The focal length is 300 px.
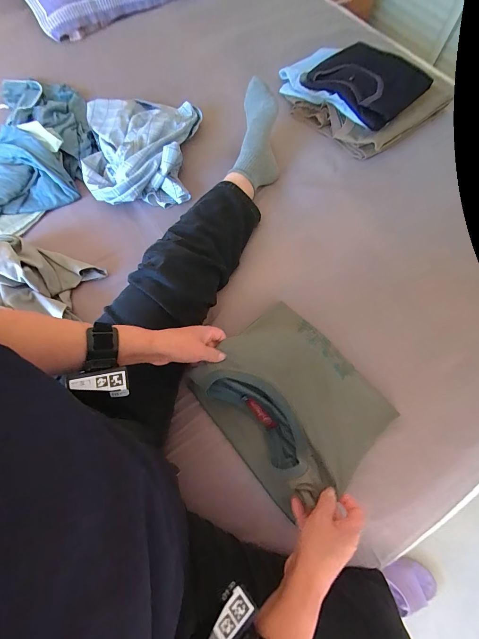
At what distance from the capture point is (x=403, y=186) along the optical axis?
0.705m

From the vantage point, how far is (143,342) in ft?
1.319

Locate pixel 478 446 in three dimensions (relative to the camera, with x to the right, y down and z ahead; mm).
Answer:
(396, 210, 491)

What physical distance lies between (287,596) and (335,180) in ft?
2.573

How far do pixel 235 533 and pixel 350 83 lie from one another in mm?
1012

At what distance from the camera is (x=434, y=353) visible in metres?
0.562

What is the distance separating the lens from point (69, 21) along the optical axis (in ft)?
3.047

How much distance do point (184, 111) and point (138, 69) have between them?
1.674 ft

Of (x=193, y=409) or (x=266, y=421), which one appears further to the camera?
(x=193, y=409)

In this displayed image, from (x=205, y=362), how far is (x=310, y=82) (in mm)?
825

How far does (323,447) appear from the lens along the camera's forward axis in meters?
0.443

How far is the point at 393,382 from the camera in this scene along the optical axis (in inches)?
21.93

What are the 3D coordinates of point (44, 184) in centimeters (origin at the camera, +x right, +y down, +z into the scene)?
(-46.6, -32.2, 71.0)

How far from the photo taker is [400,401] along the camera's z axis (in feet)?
1.764

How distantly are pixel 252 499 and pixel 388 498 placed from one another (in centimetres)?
21.2

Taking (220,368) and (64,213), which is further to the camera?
(64,213)

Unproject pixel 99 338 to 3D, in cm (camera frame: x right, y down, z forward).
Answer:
(-17.8, 2.4, 37.9)

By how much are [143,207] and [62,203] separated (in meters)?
0.195

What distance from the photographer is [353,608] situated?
40.1 centimetres

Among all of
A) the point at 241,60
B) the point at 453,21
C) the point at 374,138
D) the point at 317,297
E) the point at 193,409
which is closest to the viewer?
the point at 193,409

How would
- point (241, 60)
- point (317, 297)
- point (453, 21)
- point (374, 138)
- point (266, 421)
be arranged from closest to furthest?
point (266, 421) < point (317, 297) < point (374, 138) < point (241, 60) < point (453, 21)

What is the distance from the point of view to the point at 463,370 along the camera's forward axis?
1.770ft

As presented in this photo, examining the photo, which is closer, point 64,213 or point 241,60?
point 64,213
